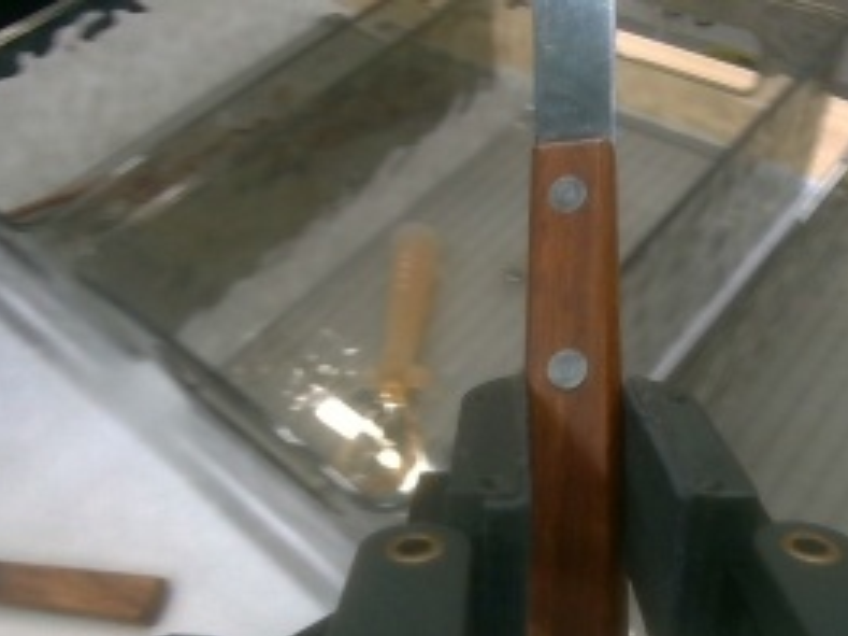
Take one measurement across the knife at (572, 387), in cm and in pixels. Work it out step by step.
Real span: about 1.1 cm
Edge pixels: (527, 387), (617, 387)
Span in pixels = 617 - 527 = 90 px
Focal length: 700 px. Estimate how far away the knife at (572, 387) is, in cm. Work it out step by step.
Distance = focal length * real span / span in pixels = 700 * 1.1 / 90 = 8.6 cm
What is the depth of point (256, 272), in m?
0.29
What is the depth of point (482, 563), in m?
0.07
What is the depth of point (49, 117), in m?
0.37
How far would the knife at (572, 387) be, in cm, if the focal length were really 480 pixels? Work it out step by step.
Distance = focal length * real span / span in pixels = 480 * 1.1 / 90 = 5.9 cm
